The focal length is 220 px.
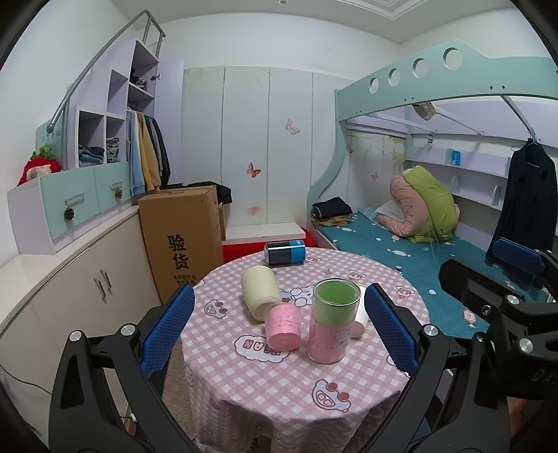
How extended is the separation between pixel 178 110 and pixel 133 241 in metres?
1.142

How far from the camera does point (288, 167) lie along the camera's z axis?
1851mm

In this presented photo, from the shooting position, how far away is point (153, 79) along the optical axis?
1.275 meters

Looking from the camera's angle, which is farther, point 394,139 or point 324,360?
point 394,139

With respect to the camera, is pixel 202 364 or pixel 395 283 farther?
pixel 395 283

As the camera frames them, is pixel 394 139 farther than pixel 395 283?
Yes

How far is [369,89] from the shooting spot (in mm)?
1197

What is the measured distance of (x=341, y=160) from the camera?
189.4cm

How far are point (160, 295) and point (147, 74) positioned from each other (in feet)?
5.941

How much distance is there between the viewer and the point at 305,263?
621mm

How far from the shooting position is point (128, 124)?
0.997 meters

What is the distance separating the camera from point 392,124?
1839mm

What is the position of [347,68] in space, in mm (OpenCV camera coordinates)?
(684, -1571, 1650)

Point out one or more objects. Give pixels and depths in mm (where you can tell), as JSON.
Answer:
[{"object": "clear jar", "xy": [334, 324]}, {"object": "cup", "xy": [361, 322], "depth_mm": 318}]

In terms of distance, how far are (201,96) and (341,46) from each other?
4.916 ft

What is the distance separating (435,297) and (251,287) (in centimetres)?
91.6

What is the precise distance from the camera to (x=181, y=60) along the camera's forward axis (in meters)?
1.300

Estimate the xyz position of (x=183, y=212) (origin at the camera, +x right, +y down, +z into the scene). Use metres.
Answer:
(-0.524, -0.064, 1.085)
